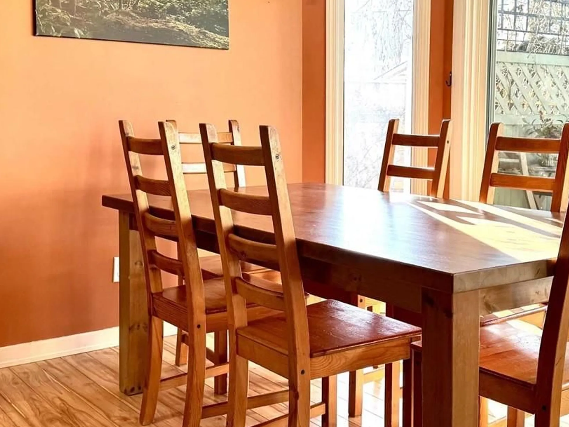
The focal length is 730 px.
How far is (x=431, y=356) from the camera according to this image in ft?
5.55

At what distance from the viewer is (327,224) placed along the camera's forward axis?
7.36 feet

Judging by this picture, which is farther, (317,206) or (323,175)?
(323,175)

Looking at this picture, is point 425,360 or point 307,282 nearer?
point 425,360

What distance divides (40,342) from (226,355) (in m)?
1.10

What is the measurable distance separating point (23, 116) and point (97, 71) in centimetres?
41

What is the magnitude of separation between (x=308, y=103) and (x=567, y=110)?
4.80 ft

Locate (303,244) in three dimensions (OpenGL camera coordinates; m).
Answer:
(0.05, -0.08, -2.00)

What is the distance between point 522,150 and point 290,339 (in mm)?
1247

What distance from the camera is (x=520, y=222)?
7.48 ft

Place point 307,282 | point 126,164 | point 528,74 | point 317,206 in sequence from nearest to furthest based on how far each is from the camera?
point 307,282 < point 317,206 < point 126,164 < point 528,74

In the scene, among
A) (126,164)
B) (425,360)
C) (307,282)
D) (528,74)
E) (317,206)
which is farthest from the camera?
(528,74)

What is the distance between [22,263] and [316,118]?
180 cm

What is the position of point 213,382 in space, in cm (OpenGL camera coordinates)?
(-30, -73, -324)

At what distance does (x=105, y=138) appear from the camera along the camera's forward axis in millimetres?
3661

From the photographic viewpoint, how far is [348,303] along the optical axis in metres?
2.87

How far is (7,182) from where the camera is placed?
3.41 metres

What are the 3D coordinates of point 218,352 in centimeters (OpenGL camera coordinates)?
(-25, -54, -294)

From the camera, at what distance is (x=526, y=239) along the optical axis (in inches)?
78.5

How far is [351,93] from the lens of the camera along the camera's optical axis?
4285 millimetres

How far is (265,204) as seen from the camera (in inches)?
79.5

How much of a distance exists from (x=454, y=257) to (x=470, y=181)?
2.45m

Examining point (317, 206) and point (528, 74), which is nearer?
point (317, 206)
